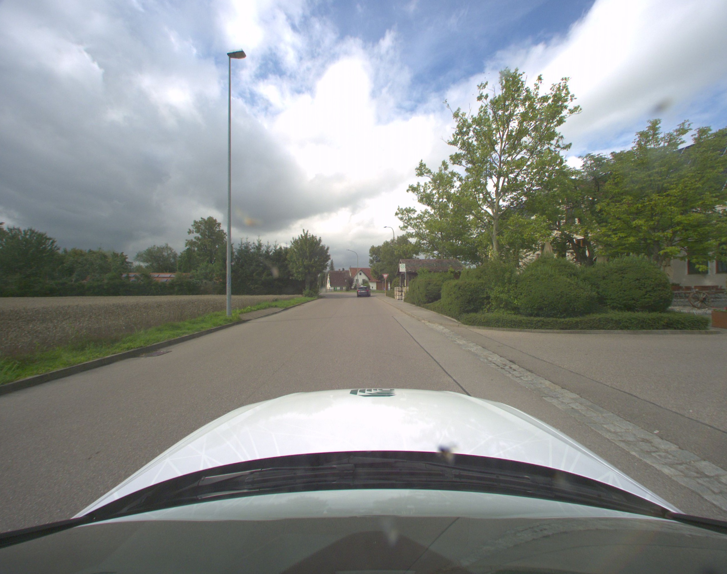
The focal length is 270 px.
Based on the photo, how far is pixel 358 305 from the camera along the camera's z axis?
22.8m

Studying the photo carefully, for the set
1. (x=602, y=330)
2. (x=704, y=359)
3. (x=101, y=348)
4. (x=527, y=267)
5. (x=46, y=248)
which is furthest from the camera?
(x=46, y=248)

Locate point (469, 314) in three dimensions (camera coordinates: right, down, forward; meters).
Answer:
(3.72, 1.04, 9.98)

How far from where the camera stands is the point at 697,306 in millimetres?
13241

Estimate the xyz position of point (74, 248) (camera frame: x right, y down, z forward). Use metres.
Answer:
(-77.13, -9.46, 71.30)

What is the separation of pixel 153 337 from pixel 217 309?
6.39m

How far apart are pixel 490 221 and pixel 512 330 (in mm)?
13829

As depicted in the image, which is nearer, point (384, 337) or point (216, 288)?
point (384, 337)

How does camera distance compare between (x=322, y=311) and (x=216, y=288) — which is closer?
(x=322, y=311)

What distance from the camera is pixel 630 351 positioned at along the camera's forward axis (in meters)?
5.83

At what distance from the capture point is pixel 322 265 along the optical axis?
1531 inches

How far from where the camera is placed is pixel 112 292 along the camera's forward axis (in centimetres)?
3668

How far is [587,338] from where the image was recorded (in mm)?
7380

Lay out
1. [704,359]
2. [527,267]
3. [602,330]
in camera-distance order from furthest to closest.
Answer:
[527,267], [602,330], [704,359]

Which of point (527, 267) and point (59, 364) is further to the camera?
point (527, 267)

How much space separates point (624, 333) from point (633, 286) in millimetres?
1548

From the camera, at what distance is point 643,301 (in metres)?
8.25

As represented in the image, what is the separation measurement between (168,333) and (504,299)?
10.9 m

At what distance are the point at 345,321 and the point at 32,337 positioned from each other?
29.8ft

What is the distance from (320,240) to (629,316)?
121 ft

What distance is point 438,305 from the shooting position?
1349 cm

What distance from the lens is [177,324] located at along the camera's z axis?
381 inches

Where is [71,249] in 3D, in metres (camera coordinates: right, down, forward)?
(-77.83, -9.18, 71.13)
